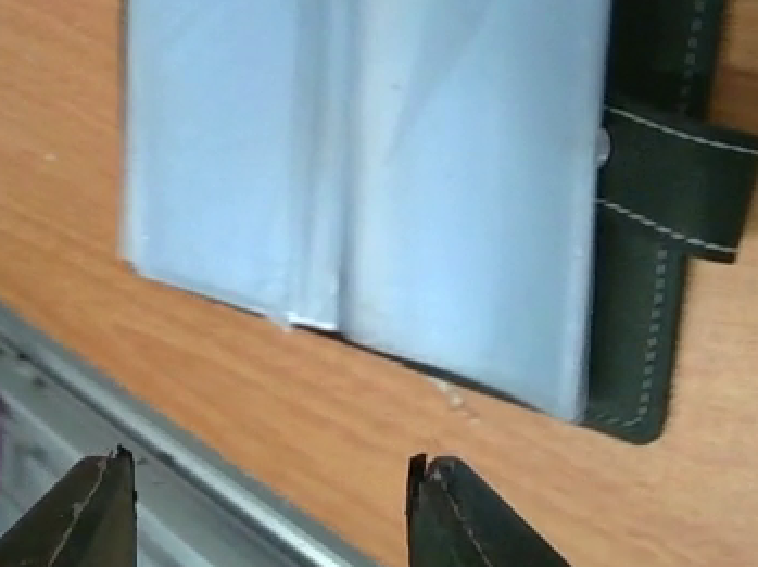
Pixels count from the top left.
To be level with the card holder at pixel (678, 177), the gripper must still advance 5.8cm.
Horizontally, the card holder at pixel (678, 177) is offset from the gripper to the right.
